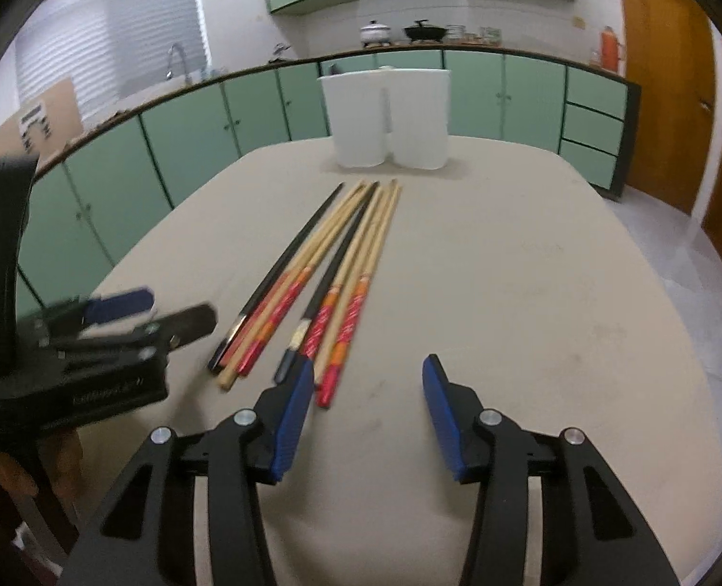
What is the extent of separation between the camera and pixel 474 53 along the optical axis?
1.146m

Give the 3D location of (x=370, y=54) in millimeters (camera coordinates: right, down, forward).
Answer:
(50, -1572, 1451)

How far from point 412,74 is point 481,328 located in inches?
10.40

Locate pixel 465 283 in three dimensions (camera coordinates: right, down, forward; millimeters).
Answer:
(66, -6, 178)

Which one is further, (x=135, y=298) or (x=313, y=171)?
(x=313, y=171)

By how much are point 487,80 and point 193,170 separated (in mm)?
1696

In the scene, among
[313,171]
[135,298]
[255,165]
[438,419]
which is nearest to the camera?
[438,419]

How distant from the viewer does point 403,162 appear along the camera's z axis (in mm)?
327

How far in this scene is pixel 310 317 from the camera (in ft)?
0.548

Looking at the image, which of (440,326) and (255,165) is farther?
(255,165)

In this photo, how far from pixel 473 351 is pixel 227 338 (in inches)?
5.52

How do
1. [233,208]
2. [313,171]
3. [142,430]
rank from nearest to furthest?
[142,430], [233,208], [313,171]

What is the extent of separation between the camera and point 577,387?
11.4 centimetres

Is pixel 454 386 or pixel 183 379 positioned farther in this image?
pixel 183 379

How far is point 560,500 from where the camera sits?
1.76 inches

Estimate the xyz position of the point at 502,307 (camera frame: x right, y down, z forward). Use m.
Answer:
(0.084, 0.009, 0.160)

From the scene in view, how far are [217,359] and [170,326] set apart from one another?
40 mm

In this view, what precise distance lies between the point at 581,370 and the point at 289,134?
2.040 m

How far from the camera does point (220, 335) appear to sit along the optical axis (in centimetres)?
17.0

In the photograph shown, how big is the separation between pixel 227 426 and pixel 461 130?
193.4 centimetres

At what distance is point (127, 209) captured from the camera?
1.030m

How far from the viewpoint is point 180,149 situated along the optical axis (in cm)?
114.7

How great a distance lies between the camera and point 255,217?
28.1 cm
